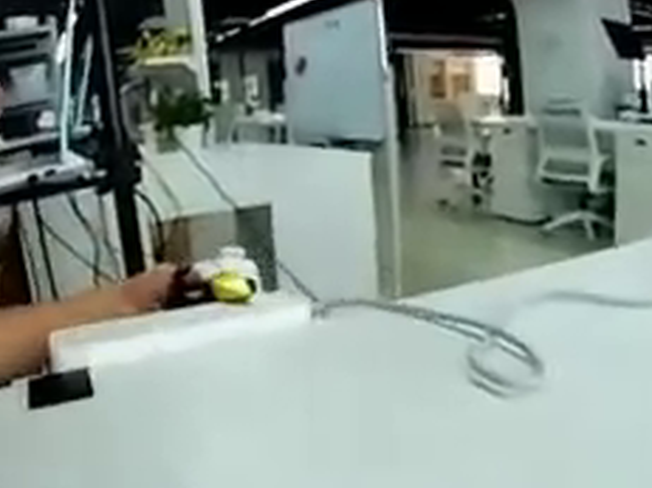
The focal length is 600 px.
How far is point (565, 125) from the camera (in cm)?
337.8
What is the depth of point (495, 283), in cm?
56.7
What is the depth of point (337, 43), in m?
2.45
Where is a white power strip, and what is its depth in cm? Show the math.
Location: (162, 334)
Opposite edges: (52, 353), (310, 308)
Apparent size = √((310 - 52)² + (353 - 308)²) = 262 px
Real size ≈ 22.7 cm
Distance from the camera = focal length · real size / apparent size = 600 · 22.7 / 262 = 52.0 cm
